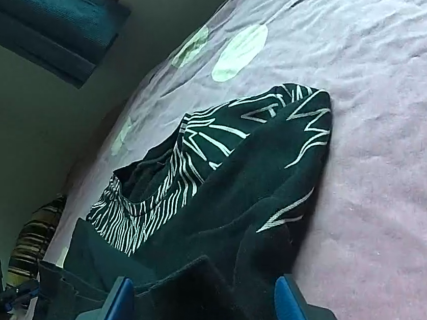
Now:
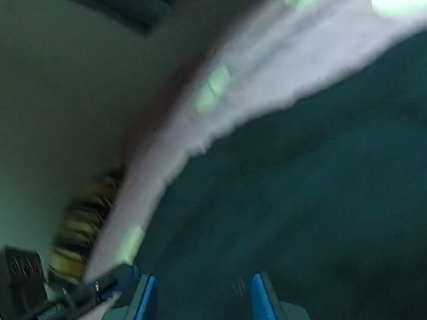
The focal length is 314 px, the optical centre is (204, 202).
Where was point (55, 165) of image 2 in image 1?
[11, 195]
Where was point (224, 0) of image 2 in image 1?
[145, 52]
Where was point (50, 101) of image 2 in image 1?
[7, 137]
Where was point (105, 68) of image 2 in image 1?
[52, 109]
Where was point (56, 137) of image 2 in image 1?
[12, 170]
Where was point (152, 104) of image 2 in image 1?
[89, 143]
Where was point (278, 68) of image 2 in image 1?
[154, 124]
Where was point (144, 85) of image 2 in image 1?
[86, 124]
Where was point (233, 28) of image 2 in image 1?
[144, 81]
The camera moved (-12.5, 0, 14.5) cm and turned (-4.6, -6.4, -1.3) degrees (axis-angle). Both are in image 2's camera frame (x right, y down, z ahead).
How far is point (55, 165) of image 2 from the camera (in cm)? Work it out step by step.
Same point in image 1: (11, 195)
Lens distortion: too large to triangulate
Depth ~ 115.7 cm
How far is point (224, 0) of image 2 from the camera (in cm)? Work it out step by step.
Same point in image 1: (145, 52)
Lens distortion: too large to triangulate
Depth ~ 68.3 cm
